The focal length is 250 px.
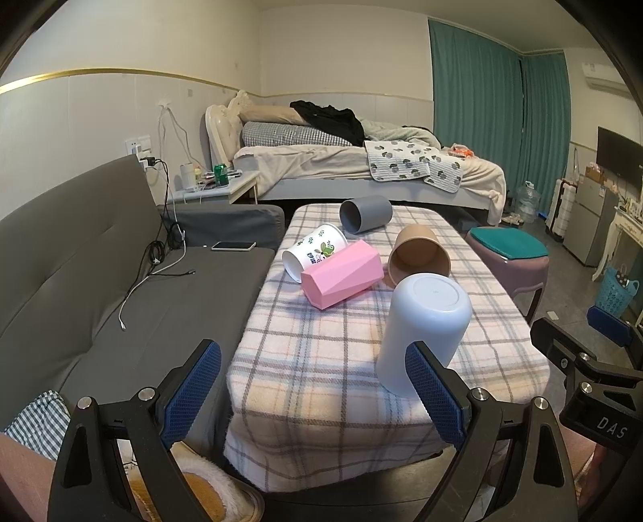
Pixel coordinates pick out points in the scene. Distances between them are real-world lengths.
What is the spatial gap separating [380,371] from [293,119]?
1.846 meters

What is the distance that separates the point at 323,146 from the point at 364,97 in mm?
1542

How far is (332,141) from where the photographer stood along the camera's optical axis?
149.1 cm

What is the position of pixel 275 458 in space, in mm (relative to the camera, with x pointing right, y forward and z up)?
(-39, 209, -195)

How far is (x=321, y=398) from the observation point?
208 mm

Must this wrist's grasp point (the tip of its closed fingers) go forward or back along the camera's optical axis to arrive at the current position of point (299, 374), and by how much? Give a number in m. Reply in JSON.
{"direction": "forward", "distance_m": 0.102}

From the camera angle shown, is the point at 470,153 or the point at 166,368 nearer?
the point at 166,368

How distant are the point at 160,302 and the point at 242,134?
145.7cm

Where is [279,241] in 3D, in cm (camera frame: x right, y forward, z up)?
(-12.1, 90.9, 12.3)

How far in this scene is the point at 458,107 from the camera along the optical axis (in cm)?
217.3

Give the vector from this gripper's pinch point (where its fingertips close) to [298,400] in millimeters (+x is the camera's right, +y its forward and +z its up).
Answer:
(-12, 77, -80)

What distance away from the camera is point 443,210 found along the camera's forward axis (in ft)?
5.959

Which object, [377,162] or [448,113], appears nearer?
[377,162]

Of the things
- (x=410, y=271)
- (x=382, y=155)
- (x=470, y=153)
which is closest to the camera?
(x=410, y=271)

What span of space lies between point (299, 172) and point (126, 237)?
1118 mm

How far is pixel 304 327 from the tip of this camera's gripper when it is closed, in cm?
16.0

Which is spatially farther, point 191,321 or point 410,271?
point 191,321

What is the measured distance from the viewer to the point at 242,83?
1746mm

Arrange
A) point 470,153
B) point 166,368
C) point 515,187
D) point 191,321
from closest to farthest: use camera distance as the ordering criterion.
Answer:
point 166,368, point 191,321, point 470,153, point 515,187

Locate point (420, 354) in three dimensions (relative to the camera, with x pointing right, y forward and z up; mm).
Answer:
(46, 94, -34)

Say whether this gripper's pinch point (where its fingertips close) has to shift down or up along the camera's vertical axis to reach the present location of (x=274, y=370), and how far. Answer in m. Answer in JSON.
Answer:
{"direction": "down", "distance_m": 0.062}

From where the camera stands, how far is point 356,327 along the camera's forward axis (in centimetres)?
28.4

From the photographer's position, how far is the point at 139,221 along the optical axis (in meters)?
0.735

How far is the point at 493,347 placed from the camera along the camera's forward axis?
0.231 m

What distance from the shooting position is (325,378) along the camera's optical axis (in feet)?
0.745

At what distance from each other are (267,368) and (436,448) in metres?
0.227

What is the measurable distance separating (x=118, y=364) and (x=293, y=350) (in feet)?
1.644
